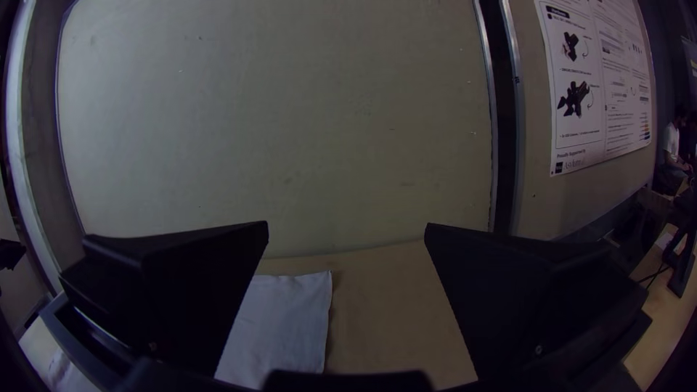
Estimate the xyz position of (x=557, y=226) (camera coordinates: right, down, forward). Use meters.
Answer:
(0.697, 0.204, 0.590)

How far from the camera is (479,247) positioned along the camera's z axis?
0.218ft

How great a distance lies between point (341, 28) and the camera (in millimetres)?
473

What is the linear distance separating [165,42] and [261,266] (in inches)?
24.40

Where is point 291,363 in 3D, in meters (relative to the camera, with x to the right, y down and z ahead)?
(-0.080, 0.284, 0.268)

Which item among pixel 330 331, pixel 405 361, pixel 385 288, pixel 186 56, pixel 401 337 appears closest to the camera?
pixel 405 361

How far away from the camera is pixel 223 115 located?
50.8 cm

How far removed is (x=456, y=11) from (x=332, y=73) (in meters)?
0.333

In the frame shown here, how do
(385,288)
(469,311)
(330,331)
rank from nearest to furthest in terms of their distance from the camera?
(469,311), (330,331), (385,288)

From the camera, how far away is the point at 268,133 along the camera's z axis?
51.9 cm

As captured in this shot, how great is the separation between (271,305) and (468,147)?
53.9 cm

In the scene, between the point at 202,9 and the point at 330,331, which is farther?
the point at 202,9

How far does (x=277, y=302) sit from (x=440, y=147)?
47.0 centimetres

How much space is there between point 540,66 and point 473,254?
67.8cm

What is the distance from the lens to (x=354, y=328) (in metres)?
0.333

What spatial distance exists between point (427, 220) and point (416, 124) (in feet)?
0.753

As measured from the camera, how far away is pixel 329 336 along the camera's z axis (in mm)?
321

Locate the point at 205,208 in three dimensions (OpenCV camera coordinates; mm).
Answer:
(-358, 110, 555)

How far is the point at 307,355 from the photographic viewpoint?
0.284m

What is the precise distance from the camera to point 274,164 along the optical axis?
534 mm

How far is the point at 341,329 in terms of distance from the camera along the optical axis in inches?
13.11

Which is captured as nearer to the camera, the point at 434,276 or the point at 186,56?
the point at 434,276

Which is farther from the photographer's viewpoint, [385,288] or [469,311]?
[385,288]
